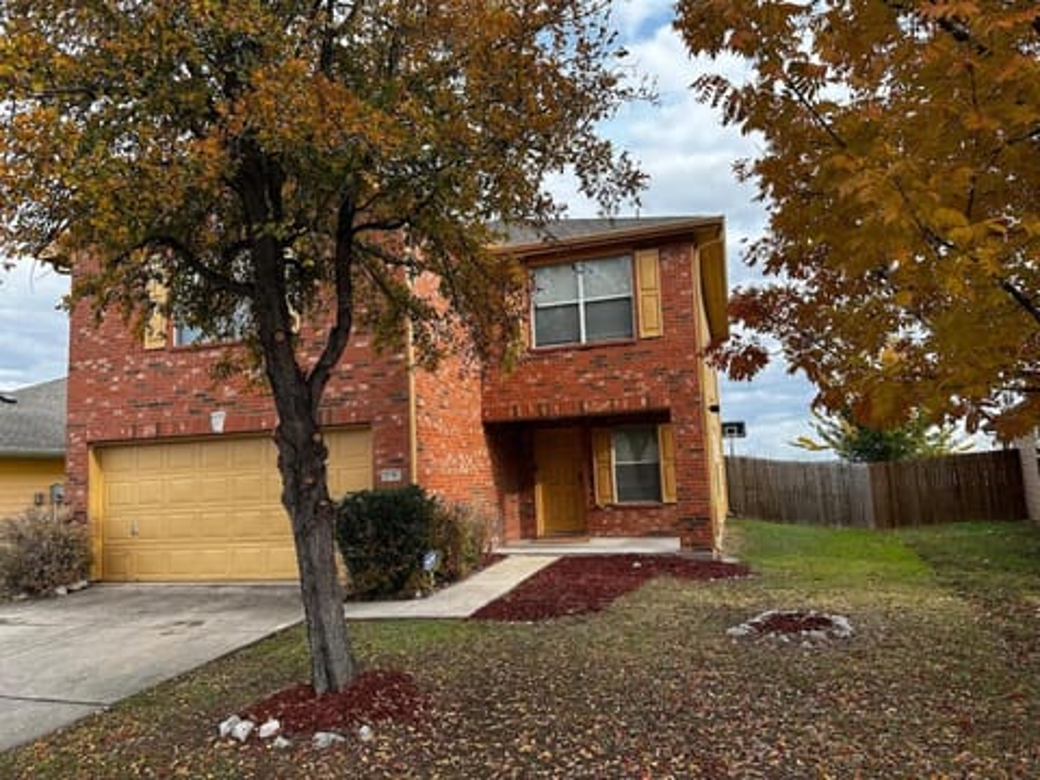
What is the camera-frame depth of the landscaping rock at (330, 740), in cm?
462.5
